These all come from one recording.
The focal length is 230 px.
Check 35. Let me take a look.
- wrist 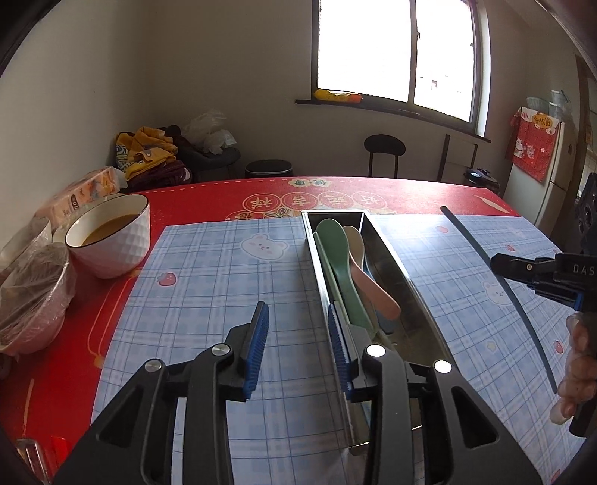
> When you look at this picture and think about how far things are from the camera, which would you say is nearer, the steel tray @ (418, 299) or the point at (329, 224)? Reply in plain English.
Pretty sure it's the steel tray @ (418, 299).
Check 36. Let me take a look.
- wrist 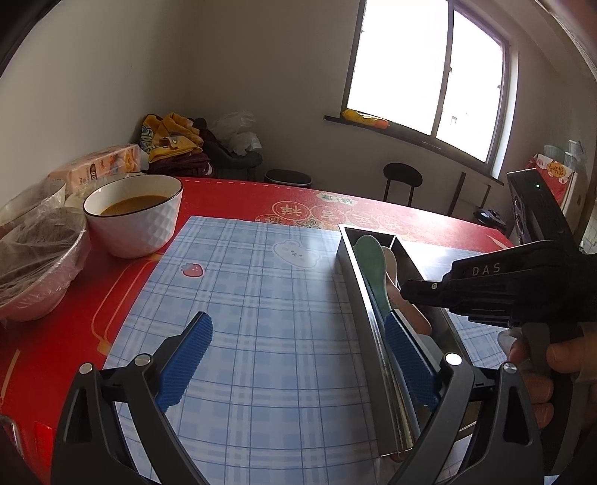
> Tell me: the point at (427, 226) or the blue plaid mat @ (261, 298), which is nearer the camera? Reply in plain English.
It looks like the blue plaid mat @ (261, 298) is nearer.
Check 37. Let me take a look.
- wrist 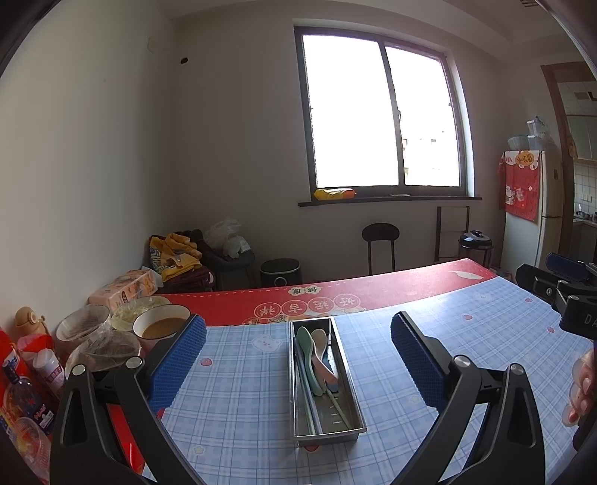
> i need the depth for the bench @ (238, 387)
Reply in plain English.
About 341 millimetres from the camera.
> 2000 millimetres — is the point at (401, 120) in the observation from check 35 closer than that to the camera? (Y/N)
Y
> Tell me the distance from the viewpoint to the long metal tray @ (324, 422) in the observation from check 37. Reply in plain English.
Estimated at 264 millimetres.
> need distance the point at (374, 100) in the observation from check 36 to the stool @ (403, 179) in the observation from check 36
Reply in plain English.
approx 523 millimetres
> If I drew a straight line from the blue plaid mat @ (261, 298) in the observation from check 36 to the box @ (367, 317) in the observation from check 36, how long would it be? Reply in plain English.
It comes to 109 millimetres.
